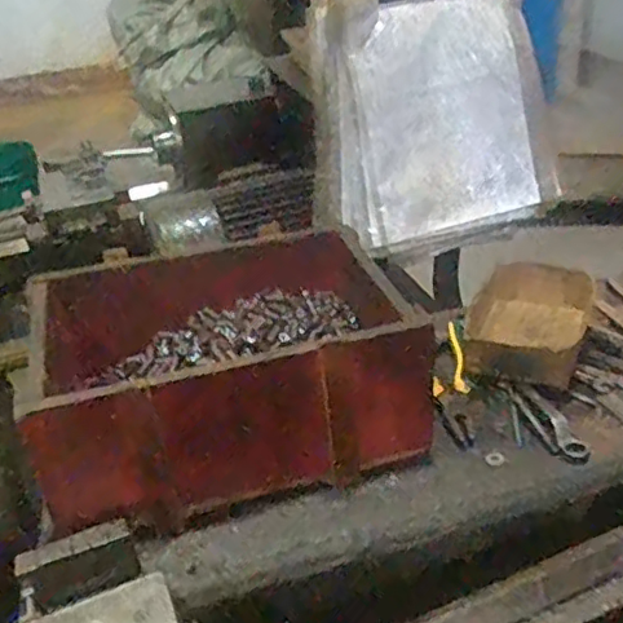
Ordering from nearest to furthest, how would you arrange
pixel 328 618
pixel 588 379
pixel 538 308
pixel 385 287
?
1. pixel 328 618
2. pixel 385 287
3. pixel 588 379
4. pixel 538 308

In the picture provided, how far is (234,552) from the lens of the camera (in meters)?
0.649

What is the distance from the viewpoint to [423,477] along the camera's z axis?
70.6 centimetres

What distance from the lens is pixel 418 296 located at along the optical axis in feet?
3.076

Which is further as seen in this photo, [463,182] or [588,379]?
[463,182]

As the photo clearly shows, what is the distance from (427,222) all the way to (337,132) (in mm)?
166

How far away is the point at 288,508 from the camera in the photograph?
67.4 cm

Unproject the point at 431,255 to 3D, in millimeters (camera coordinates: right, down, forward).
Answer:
(156, -73, 931)

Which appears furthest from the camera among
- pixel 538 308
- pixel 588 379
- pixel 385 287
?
pixel 538 308

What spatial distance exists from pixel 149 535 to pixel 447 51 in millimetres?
623

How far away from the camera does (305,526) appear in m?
0.672

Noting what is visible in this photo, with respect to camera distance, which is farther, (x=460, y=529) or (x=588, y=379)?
(x=588, y=379)

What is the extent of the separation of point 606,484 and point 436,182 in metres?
0.414

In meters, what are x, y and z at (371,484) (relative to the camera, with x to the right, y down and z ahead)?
(0.058, 0.166, 0.696)

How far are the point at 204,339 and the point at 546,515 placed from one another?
1.285 feet

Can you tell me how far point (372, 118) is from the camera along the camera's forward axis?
2.801 ft

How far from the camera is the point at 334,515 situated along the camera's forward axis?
0.683 meters

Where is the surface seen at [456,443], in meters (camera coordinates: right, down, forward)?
(0.148, 0.135, 0.733)

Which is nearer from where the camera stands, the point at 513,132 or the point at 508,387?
the point at 508,387

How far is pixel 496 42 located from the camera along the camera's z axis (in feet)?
2.786

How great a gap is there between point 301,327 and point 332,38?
0.329 metres

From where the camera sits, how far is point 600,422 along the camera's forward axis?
74.8 cm

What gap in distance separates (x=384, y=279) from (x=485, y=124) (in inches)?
12.00
